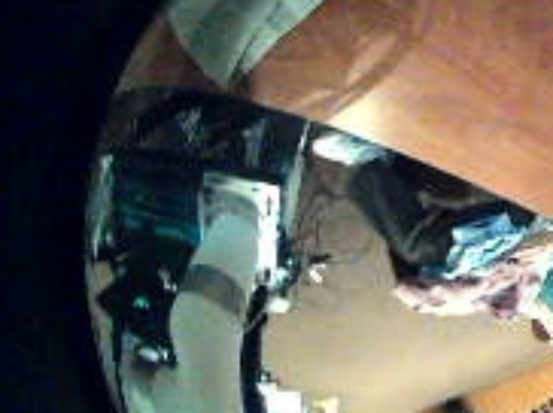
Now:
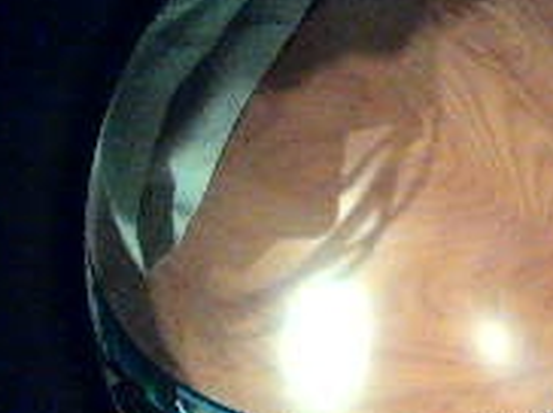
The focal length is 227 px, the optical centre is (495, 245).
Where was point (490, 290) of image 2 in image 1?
[500, 26]
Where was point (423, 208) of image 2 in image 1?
out of view
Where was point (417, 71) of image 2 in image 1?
out of view
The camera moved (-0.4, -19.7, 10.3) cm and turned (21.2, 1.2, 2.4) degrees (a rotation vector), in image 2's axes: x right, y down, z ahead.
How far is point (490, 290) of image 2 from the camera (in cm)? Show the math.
In image 1: (500, 26)
Lens distortion: too large to triangulate
Estimated depth: about 17.0 cm
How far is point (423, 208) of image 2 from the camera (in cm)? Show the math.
In image 1: out of view, so can't triangulate
Estimated depth: about 12.5 cm
